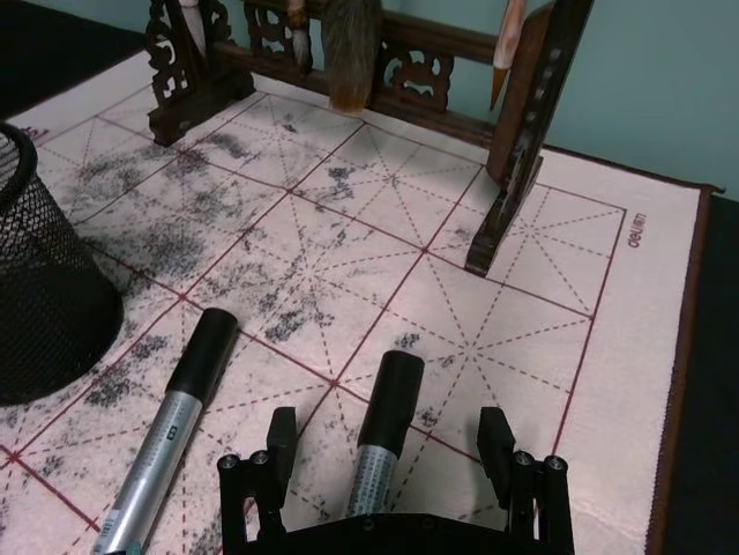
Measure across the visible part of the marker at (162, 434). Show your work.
Actual span ≈ 1.6 cm
Opposite edges: (150, 429), (185, 444)
Span in pixels = √((185 - 150)² + (444 - 429)²) = 38 px
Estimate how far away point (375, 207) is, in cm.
30.0
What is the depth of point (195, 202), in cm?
30.2
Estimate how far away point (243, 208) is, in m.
0.298
